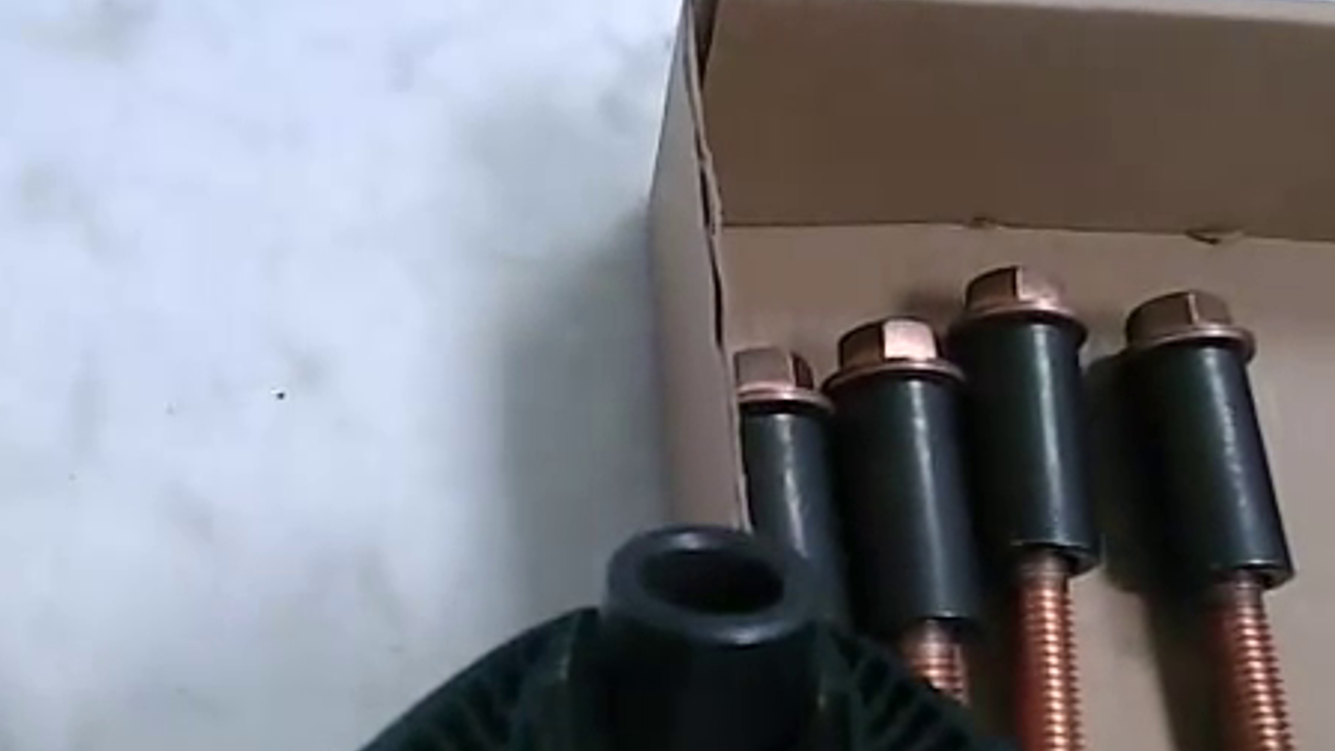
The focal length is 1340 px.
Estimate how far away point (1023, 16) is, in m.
0.179
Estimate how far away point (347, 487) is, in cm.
18.8
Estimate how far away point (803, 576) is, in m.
0.131
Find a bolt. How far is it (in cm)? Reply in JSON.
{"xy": [1190, 353], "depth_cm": 20.5}
